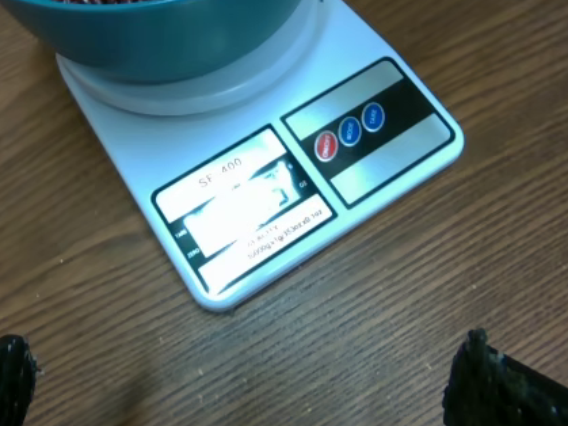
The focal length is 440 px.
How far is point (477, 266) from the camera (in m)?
0.20
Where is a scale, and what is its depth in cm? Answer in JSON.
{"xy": [269, 149], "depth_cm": 21.1}
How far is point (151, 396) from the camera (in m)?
0.19
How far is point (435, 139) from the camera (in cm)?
21.4
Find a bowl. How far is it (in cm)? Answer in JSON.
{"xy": [167, 40], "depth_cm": 15.9}
